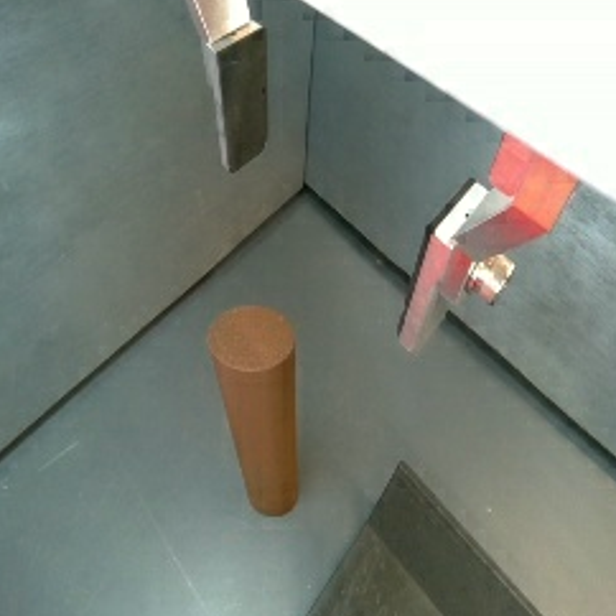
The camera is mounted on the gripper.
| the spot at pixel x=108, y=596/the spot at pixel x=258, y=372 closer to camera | The spot at pixel x=258, y=372. |
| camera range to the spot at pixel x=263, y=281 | 14.3 inches. |
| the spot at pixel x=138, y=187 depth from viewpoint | 12.6 inches. |
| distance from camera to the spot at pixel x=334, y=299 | 14.0 inches. |
